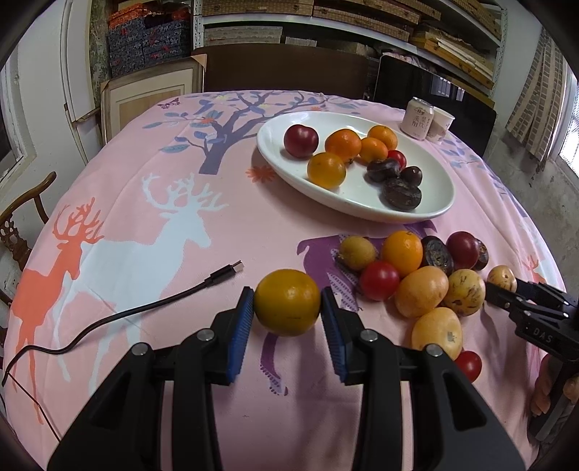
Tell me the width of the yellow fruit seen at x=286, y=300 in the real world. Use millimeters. Probably around 34 mm.
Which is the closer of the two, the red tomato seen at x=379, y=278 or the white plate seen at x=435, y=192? The red tomato is nearer the lens.
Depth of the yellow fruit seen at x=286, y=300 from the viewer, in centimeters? The camera is 10.6 cm from the yellow fruit seen at x=286, y=300.
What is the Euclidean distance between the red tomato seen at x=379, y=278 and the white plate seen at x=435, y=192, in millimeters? Just about 174 mm.
